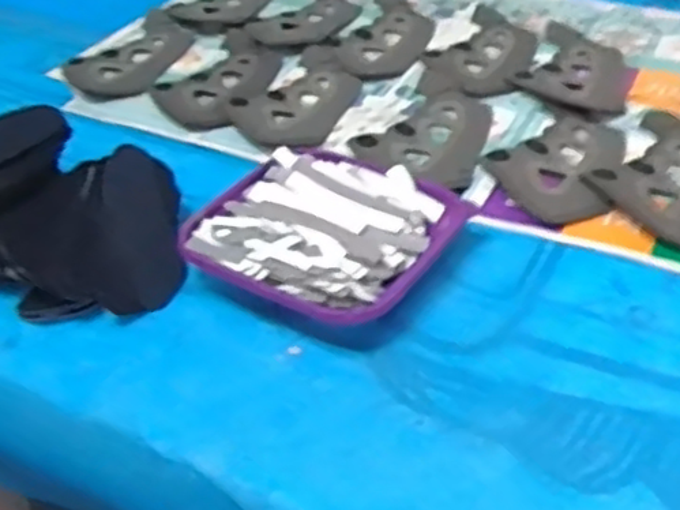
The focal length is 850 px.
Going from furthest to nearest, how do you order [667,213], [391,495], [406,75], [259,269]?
[406,75], [667,213], [259,269], [391,495]

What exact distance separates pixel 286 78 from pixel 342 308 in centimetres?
38.7

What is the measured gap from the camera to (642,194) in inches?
28.89

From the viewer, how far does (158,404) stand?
0.554 m

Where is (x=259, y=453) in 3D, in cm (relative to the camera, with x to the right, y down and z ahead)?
(-5.0, 12.4, 53.2)

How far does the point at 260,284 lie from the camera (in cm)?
61.1

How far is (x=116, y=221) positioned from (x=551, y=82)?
1.617 feet

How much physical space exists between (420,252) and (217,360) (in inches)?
6.80

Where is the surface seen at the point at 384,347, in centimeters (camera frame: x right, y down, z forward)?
(3.1, 6.5, 59.8)

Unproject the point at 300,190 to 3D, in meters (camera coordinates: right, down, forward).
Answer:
(-0.032, -0.053, 0.694)

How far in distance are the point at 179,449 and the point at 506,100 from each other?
20.45 inches

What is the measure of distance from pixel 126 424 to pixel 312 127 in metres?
0.390

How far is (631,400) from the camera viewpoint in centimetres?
56.0

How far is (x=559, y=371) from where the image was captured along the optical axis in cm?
58.4

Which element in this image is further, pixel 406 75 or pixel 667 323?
pixel 406 75

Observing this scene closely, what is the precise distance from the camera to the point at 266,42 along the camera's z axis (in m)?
0.986

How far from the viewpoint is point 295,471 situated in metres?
0.522

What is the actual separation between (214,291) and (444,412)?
0.197 metres

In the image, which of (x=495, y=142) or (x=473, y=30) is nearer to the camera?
(x=495, y=142)

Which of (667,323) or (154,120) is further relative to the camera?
(154,120)

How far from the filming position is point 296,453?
0.532 meters

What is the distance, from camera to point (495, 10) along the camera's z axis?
1.060 meters

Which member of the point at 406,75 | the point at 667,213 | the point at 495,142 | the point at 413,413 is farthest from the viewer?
the point at 406,75
